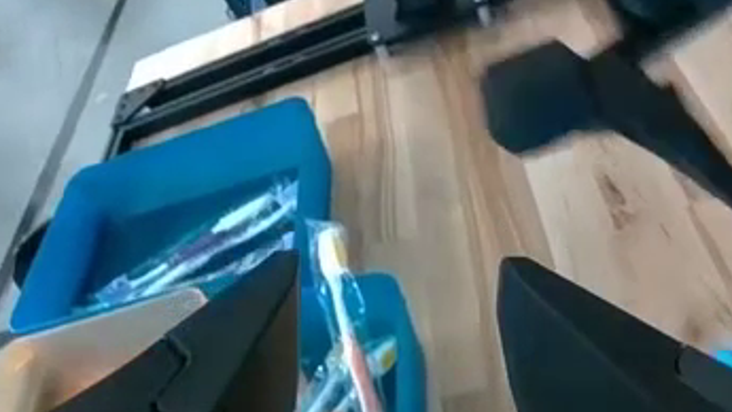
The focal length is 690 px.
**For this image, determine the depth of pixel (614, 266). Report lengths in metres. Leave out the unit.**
0.439

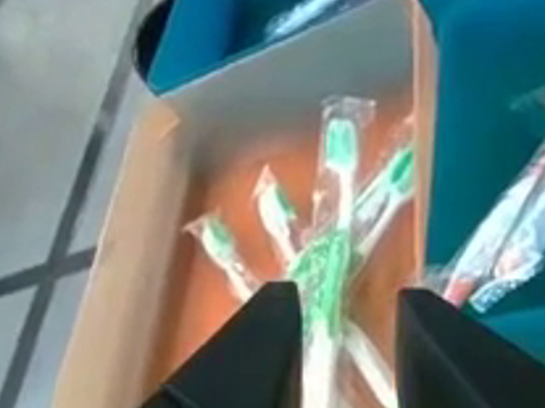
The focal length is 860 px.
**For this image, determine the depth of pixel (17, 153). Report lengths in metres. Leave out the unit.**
2.926

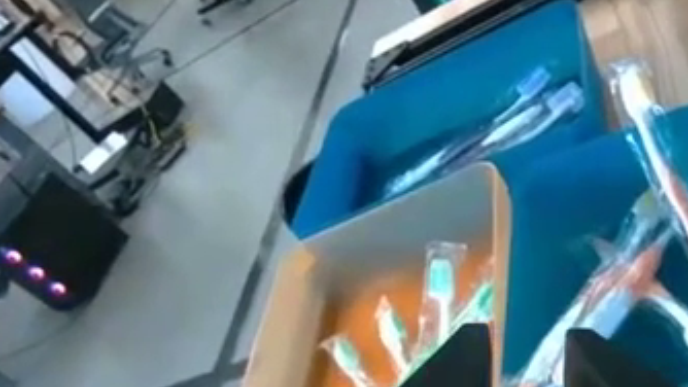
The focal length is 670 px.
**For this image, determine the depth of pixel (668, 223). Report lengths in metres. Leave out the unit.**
0.343

